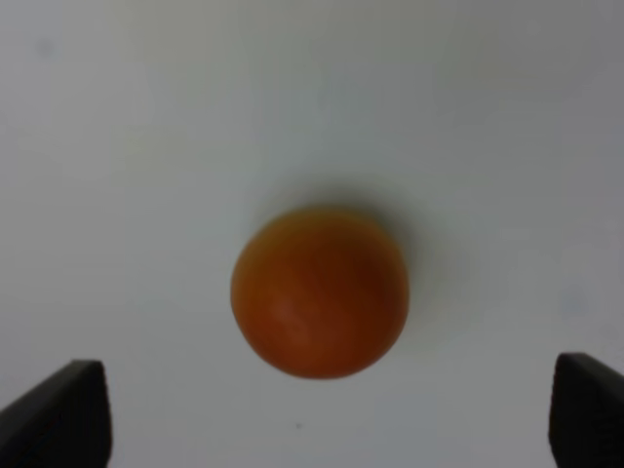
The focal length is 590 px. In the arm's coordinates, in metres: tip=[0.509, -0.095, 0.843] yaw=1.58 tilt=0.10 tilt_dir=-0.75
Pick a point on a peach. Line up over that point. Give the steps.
Peach: pixel (319, 292)
Spot straight below the gripper: (342, 173)
Offset right in the image ≈ -0.006 m
Offset up in the image ≈ -0.019 m
Image right, in the arm's axes = (cos(yaw), sin(yaw)) = (cos(1.58), sin(1.58)) = (-0.009, 1.000)
Image up, in the arm's axes = (-sin(yaw), cos(yaw)) = (-1.000, -0.009)
Move = offset right · image right + offset up · image up = -0.006 · (-0.009, 1.000) + (-0.019) · (-1.000, -0.009) = (0.019, -0.006) m
New position = tip + move = (0.509, -0.095) + (0.019, -0.006) = (0.528, -0.101) m
Length of the move = √(0.019² + (-0.006)²) = 0.01992 m
Lined up already (within 0.02 m)? 0.01992 < 0.02, so yes
